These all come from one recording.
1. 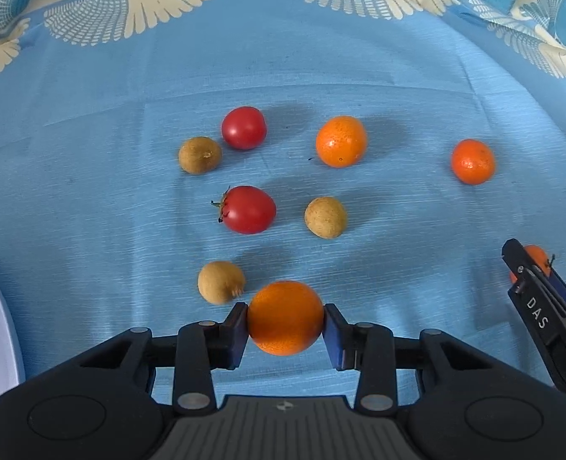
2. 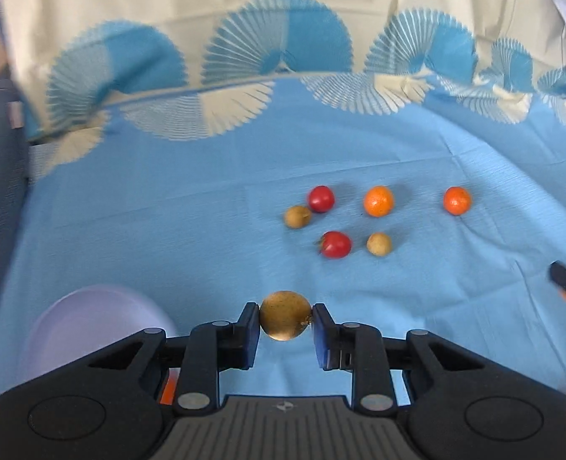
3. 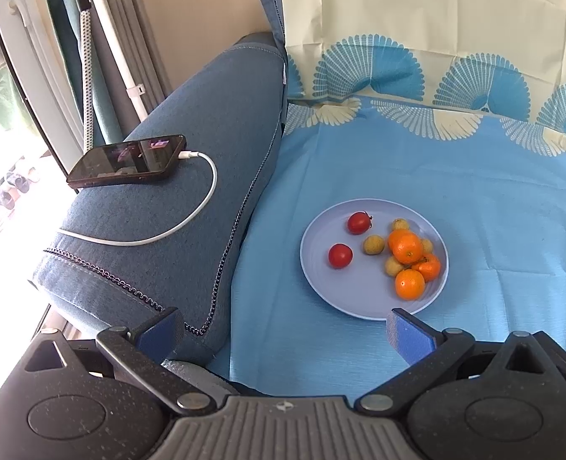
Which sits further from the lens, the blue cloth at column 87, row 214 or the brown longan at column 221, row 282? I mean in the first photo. The blue cloth lies farther out.
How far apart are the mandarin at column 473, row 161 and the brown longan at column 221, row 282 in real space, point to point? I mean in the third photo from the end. Looks like 20.1 cm.
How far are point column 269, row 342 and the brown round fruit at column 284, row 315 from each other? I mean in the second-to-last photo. I get 15.9 cm.
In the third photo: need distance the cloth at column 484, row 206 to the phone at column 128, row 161 53.2 cm or so.
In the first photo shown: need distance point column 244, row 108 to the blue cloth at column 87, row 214 They're about 13.7 cm apart.
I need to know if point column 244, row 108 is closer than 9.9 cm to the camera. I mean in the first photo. no
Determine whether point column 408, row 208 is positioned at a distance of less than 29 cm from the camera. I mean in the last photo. no
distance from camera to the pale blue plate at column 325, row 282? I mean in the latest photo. It's 37.9 cm away.
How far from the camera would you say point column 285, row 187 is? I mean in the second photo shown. 38.3 cm, roughly.
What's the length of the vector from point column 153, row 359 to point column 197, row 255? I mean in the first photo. They're about 10.7 cm apart.
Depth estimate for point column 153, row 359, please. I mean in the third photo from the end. Around 8.8 cm.
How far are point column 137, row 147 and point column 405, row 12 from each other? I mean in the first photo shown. 31.4 cm or so.
